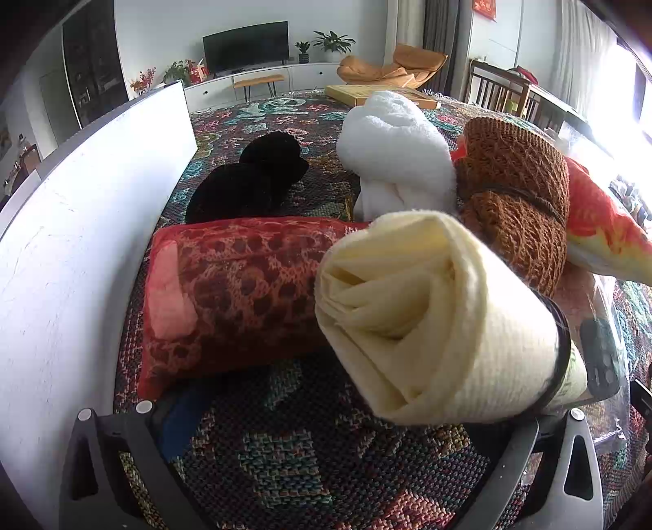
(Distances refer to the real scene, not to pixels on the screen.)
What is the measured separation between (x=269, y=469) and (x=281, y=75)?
106.30 inches

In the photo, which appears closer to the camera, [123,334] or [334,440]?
[334,440]

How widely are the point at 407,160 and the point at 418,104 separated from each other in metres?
0.370

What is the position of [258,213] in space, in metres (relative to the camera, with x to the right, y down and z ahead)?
(-0.035, -0.033, 0.116)

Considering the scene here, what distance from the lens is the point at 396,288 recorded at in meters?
0.058

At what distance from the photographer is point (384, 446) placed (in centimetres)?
8.7

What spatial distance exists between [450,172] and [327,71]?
273.1cm

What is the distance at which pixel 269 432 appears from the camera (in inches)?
3.56

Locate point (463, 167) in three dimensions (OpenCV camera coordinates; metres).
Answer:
(0.069, -0.058, 0.107)

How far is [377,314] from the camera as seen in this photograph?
0.062 metres

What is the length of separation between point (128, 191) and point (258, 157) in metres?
0.099

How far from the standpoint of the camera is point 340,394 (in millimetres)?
102

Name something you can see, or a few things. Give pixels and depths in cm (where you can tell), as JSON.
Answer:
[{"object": "white board", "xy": [82, 228]}, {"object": "white towel", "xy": [395, 151], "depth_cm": 11.8}, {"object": "cream rolled towel", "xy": [428, 326], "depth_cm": 4.9}, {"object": "red lace-patterned roll", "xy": [236, 285]}]

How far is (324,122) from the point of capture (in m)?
0.292

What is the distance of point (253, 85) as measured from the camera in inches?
72.79

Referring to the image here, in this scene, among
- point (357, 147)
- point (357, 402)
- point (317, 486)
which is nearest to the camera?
point (317, 486)

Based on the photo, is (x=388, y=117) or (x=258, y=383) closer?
(x=258, y=383)

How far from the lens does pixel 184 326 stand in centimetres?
7.5
